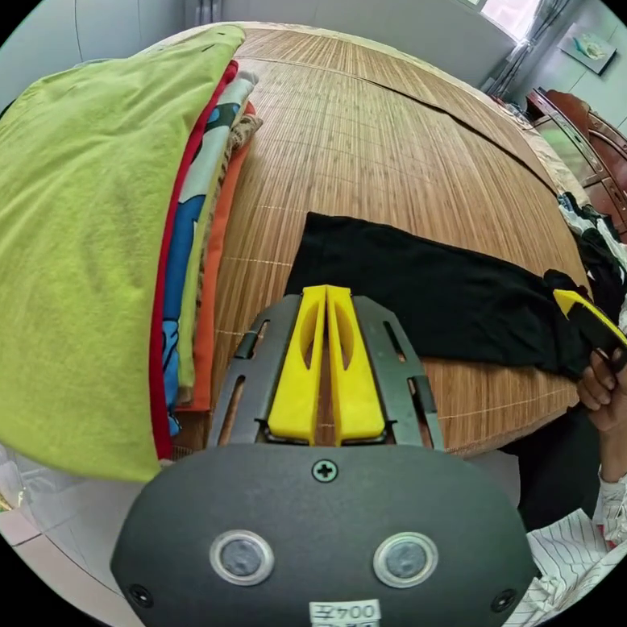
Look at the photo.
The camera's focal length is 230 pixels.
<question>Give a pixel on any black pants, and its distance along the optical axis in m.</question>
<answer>(434, 294), 0.29 m</answer>
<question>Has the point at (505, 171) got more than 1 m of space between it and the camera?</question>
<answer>No</answer>
